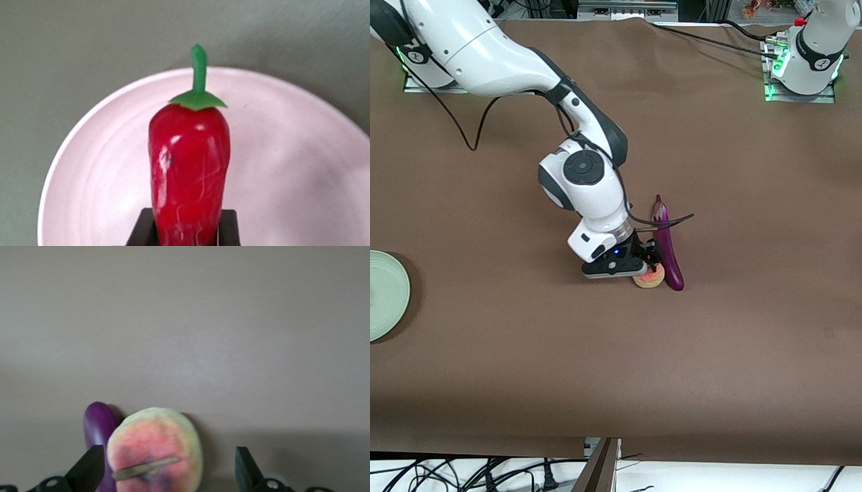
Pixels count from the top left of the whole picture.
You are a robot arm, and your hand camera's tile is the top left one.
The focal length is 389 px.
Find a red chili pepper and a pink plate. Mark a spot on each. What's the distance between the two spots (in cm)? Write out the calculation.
Red chili pepper: at (189, 181), depth ≈ 13.2 cm
Pink plate: at (319, 181), depth ≈ 19.5 cm
Gap across the image ≈ 6.4 cm
Depth gap = 19.5 - 13.2 = 6.3 cm
Distance = √(gap across the image² + depth gap²) = √(6.4² + 6.3²) = 9.0 cm
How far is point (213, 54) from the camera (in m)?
0.209
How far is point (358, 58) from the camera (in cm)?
19.2
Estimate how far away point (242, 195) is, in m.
0.207
